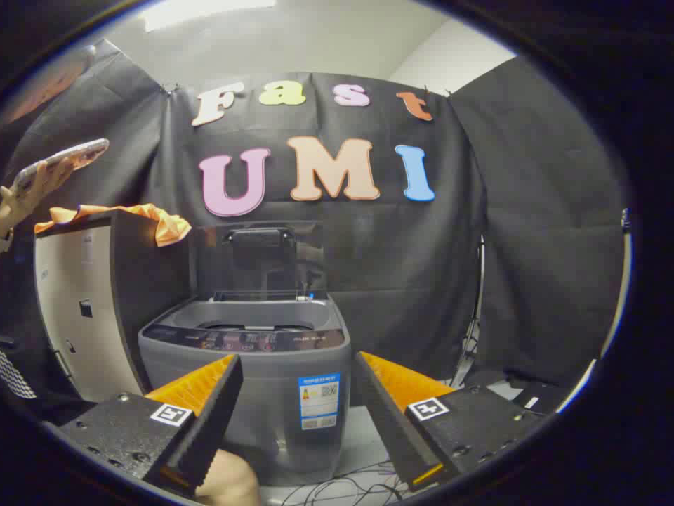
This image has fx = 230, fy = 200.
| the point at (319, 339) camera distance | 37.1 cm. |
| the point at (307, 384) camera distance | 32.3 cm. |
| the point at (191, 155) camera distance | 76.9 cm. |
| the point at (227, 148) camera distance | 77.3 cm. |
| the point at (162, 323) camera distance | 34.5 cm. |
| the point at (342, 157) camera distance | 80.9 cm. |
